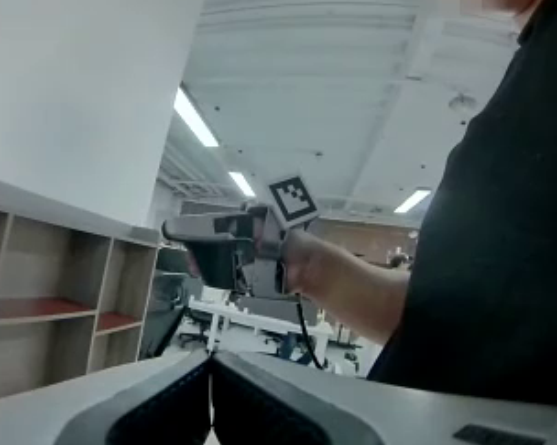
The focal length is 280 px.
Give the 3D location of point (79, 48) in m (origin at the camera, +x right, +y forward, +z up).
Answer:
(-0.523, 0.556, 0.495)

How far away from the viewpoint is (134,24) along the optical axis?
0.763 meters

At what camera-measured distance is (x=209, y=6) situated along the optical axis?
1583mm

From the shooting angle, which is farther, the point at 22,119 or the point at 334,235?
the point at 334,235

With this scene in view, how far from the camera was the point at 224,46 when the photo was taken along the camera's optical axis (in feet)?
6.486

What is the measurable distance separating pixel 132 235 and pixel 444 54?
234.4 cm

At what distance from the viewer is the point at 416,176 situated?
3.897m

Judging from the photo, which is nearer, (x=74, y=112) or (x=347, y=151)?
(x=74, y=112)

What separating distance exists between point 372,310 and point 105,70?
92.9 cm

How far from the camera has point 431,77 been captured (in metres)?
1.951

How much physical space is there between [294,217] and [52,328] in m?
0.749

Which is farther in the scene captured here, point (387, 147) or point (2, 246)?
point (387, 147)

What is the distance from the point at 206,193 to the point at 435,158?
12.466 feet

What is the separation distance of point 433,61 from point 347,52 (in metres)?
0.654

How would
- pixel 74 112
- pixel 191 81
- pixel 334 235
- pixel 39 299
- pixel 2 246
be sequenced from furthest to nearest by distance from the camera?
pixel 334 235 > pixel 191 81 > pixel 74 112 > pixel 39 299 > pixel 2 246

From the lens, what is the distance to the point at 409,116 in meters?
2.569

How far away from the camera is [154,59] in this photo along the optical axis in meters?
0.923

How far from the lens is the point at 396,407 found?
0.233 feet

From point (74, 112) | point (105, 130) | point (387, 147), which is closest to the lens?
point (74, 112)

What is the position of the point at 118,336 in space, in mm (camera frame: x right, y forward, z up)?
(-554, 836, -419)

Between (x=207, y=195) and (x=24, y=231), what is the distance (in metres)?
4.847

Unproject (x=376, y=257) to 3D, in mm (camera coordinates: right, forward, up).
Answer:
(1949, 5549, -682)

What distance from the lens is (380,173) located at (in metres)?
3.966
